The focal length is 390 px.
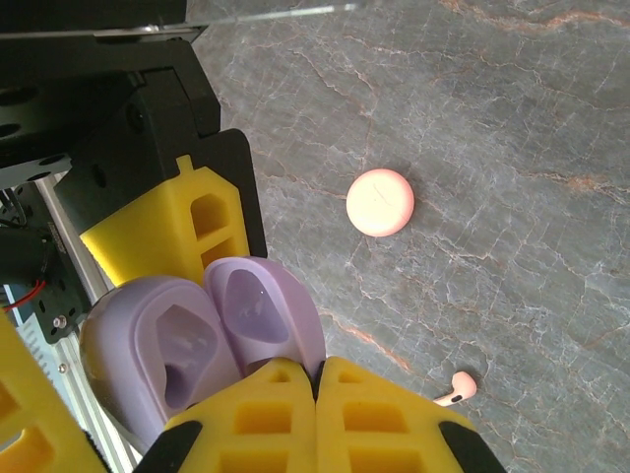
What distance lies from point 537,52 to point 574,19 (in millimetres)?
29

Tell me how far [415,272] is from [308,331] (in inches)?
8.16

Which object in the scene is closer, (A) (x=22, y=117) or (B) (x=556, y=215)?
(A) (x=22, y=117)

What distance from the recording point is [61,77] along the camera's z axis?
63mm

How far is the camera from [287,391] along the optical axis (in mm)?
73

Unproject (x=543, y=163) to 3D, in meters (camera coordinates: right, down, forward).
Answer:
(0.149, -0.046, 0.253)

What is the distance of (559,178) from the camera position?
249mm

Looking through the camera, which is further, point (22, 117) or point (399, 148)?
point (399, 148)

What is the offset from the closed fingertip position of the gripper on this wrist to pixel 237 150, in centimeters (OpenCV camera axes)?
(-2.1, -5.6, 0.4)

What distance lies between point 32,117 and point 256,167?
0.906 feet

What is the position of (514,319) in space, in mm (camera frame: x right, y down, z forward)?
(128, 57, 250)

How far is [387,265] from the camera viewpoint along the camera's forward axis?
28.8cm

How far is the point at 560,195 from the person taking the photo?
0.247 m

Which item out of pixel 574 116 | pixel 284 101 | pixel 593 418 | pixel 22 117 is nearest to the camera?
pixel 22 117

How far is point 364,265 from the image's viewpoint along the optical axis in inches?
11.60

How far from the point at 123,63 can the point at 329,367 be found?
7.3 centimetres

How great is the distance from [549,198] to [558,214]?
0.012 metres

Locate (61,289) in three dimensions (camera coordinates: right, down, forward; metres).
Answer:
(-0.283, 0.061, 0.419)

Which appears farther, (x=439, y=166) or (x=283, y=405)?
(x=439, y=166)

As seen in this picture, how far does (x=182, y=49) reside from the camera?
84 mm

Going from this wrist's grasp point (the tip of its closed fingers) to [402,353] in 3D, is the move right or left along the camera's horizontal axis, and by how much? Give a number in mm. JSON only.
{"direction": "right", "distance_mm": 60}

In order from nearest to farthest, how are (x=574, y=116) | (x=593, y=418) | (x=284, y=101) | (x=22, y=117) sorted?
(x=22, y=117) < (x=593, y=418) < (x=574, y=116) < (x=284, y=101)

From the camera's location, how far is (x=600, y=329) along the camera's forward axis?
23.2 cm

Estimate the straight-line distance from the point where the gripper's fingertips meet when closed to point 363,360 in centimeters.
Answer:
20.5

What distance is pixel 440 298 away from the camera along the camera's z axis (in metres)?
0.270

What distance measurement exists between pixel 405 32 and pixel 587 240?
20.2cm

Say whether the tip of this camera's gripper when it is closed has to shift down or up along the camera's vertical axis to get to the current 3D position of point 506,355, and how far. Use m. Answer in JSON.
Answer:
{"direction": "down", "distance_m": 0.045}
